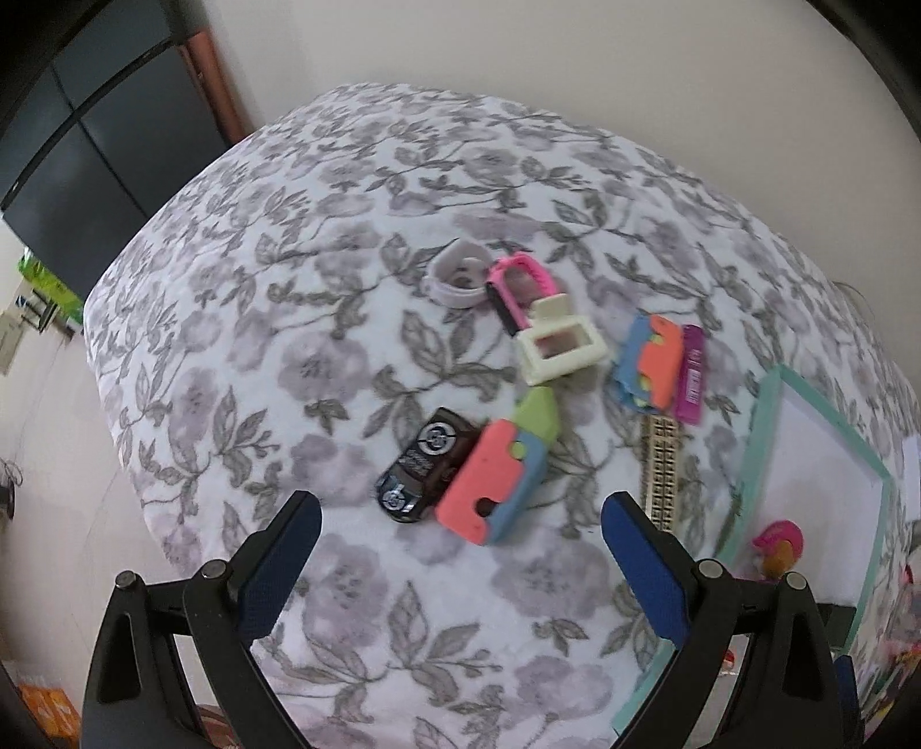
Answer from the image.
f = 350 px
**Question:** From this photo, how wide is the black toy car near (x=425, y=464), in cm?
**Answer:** It's about 3.3 centimetres across.

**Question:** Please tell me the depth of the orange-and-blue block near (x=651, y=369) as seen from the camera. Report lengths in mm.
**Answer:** I'd estimate 208 millimetres.

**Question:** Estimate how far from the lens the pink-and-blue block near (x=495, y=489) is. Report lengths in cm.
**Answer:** That's 18.9 centimetres.

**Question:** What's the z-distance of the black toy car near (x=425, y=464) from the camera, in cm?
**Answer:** Somewhere near 18.9 centimetres.

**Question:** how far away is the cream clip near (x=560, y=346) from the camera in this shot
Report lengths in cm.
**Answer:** It's about 21.3 centimetres away.

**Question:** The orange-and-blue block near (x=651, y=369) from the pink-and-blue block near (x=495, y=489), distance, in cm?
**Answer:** About 12.8 centimetres.

